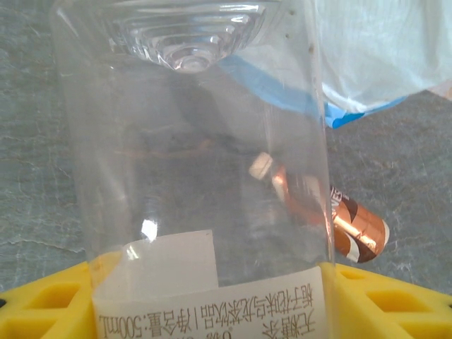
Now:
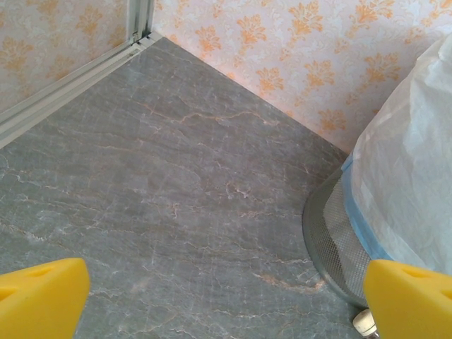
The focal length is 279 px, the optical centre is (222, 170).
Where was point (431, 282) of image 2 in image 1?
on the gripper
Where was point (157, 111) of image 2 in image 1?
out of view
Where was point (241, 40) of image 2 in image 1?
out of view
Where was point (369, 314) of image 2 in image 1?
[259, 156]
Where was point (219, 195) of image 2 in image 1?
[44, 70]
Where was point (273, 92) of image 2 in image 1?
out of view
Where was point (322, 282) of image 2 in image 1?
[206, 141]
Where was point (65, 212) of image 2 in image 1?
out of view
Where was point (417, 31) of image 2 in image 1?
out of view
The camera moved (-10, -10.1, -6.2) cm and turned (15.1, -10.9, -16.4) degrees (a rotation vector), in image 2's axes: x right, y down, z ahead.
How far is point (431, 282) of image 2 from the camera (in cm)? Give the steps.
Same point in image 1: it moves with the camera, so can't triangulate
Estimated depth ≈ 7.4 cm
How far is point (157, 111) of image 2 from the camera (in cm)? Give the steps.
Same point in image 1: out of view, so can't triangulate
Estimated depth ≈ 45.2 cm
